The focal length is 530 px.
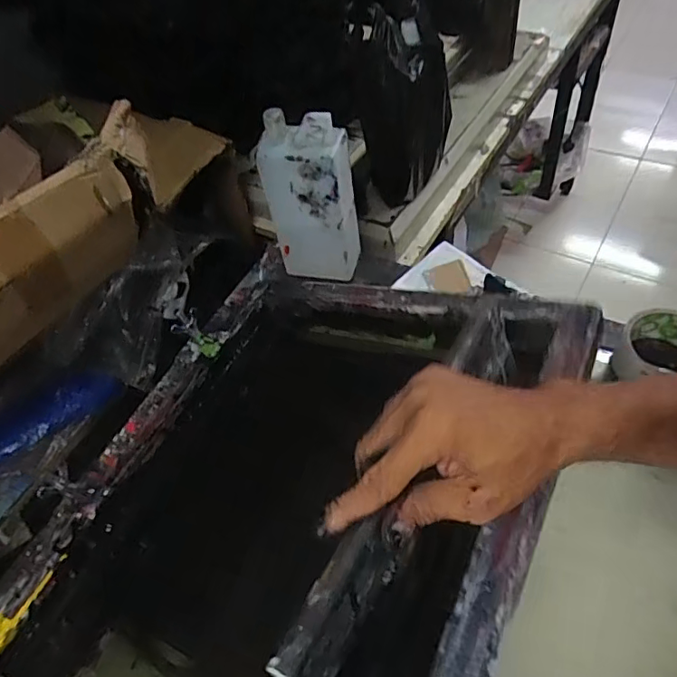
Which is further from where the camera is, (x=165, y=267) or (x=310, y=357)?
(x=165, y=267)

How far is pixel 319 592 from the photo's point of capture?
0.268m

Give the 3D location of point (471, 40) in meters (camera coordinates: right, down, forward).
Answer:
(0.219, -0.490, 0.876)

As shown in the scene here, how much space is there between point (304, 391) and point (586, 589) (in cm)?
37.4

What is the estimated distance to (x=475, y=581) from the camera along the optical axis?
0.336 meters

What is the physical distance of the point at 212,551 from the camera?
68.5cm

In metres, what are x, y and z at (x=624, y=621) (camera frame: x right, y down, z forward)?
(0.259, 0.257, 0.484)

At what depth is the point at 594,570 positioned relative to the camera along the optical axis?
50.6cm

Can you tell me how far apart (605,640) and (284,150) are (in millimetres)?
566

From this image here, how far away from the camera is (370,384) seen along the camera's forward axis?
0.676 m

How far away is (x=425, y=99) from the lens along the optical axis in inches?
27.06

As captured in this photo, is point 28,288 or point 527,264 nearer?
point 28,288

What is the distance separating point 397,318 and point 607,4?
1197 millimetres

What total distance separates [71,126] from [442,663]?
0.846m

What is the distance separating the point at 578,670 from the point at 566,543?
10.5 centimetres

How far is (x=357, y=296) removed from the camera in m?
0.577

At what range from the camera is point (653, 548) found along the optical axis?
0.501 m

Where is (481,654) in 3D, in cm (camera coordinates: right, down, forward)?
(8.3, 18.3, 30.8)

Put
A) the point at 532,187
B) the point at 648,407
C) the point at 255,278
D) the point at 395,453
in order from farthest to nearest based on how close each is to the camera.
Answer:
the point at 532,187 > the point at 255,278 > the point at 648,407 > the point at 395,453

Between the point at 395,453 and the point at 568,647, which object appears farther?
the point at 568,647

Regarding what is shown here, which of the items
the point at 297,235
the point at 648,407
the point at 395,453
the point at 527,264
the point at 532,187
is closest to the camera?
the point at 395,453

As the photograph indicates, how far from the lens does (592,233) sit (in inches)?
77.40

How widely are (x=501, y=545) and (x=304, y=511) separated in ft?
1.339
